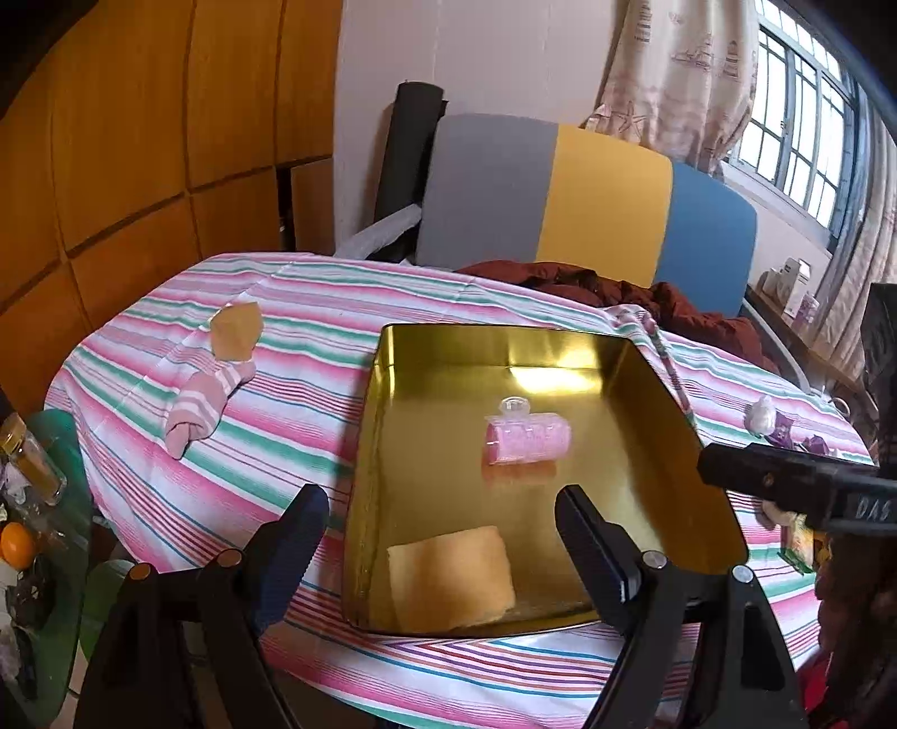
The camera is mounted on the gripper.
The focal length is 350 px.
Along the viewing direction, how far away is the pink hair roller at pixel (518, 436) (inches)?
10
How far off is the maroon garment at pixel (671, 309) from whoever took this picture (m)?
0.70
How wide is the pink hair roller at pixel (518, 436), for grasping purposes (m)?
0.07
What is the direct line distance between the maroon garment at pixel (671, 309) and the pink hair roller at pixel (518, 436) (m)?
0.72
